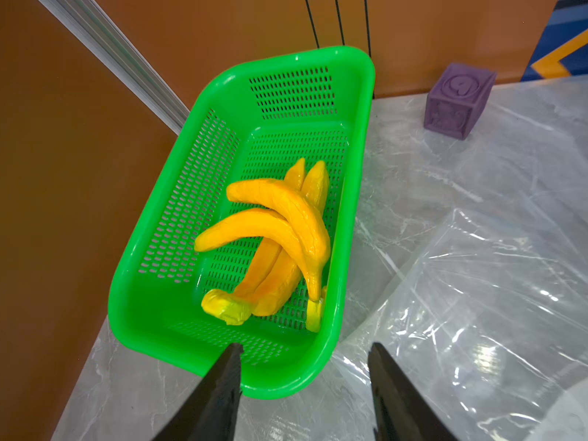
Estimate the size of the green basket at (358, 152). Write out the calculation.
Real size: about 37.5 cm
Edges: (198, 375), (332, 47)
Apparent size = sqrt((332 - 198)^2 + (375 - 47)^2) = 354 px
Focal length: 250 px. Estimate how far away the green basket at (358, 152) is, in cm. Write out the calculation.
Depth = focal length * real size / apparent size = 250 * 37.5 / 354 = 26.5 cm
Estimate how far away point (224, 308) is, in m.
0.212
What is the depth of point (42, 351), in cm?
35.9
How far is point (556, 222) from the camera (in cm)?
25.5
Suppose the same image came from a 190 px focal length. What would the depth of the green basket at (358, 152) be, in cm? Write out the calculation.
Depth = focal length * real size / apparent size = 190 * 37.5 / 354 = 20.1 cm
